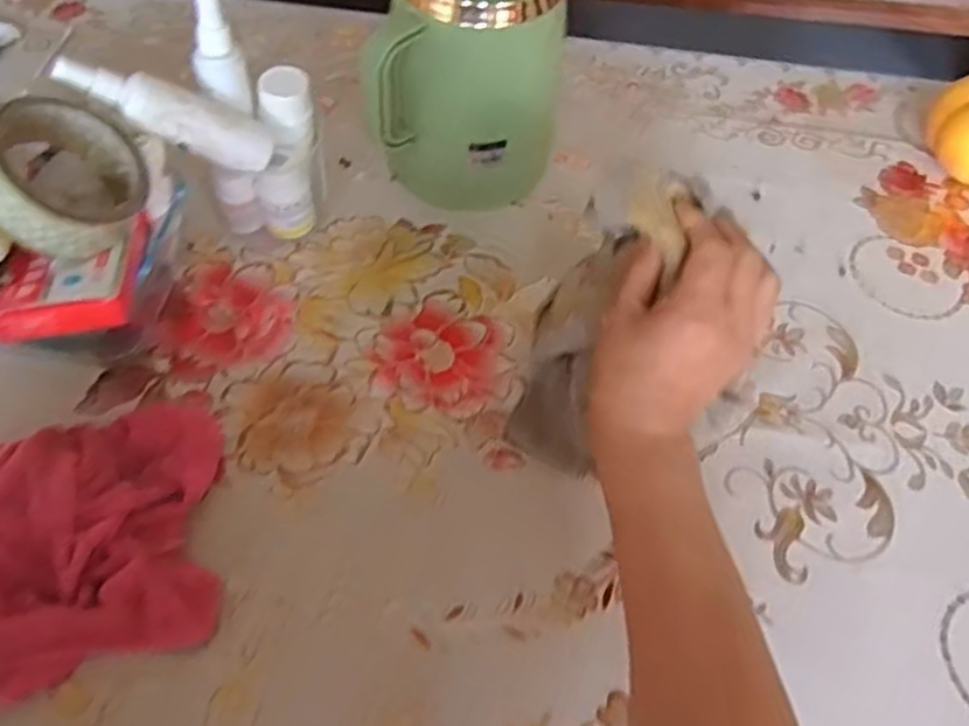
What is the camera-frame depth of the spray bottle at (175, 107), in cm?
49.6
